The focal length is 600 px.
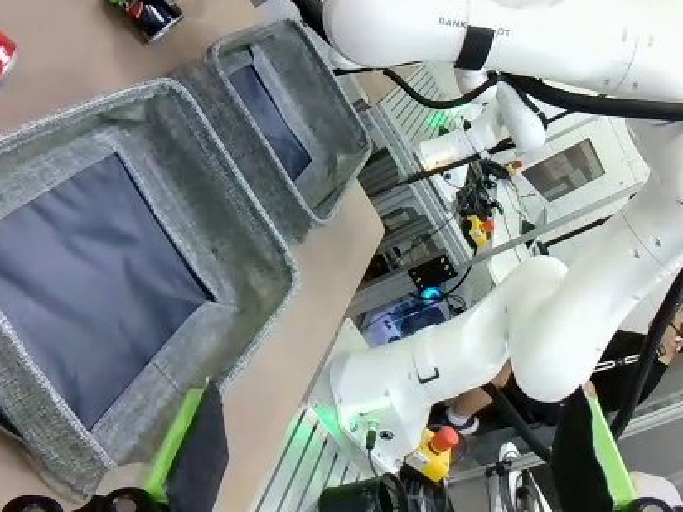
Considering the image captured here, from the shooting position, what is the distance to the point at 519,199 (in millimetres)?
2863

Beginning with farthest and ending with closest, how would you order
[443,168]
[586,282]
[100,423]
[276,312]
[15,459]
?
[443,168] → [586,282] → [276,312] → [100,423] → [15,459]

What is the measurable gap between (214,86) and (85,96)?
0.126 metres

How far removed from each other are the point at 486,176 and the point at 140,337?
2.128 m

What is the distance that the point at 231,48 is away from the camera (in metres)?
0.685

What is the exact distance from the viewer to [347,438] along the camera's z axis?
0.890m

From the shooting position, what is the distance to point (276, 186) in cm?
60.0

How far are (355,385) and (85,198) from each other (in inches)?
21.71

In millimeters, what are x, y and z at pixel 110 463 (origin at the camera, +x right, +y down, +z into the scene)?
(-131, 117, 311)

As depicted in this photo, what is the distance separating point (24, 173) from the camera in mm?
412

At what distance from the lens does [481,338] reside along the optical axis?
830mm

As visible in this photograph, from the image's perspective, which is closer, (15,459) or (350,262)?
(15,459)

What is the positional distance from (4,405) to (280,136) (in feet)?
1.828

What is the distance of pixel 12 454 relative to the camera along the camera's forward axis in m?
0.329

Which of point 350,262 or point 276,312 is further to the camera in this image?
point 350,262

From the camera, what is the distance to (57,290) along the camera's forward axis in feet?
1.336

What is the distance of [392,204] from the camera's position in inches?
79.65

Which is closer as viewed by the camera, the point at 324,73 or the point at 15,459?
the point at 15,459

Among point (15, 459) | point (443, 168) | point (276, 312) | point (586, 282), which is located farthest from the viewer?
point (443, 168)

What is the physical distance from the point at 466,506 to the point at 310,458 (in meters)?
0.484

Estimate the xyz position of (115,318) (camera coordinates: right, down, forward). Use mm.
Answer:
(-176, 49, 447)

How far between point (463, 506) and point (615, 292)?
65.4 centimetres

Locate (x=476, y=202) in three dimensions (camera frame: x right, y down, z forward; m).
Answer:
(0.504, -0.198, 2.215)
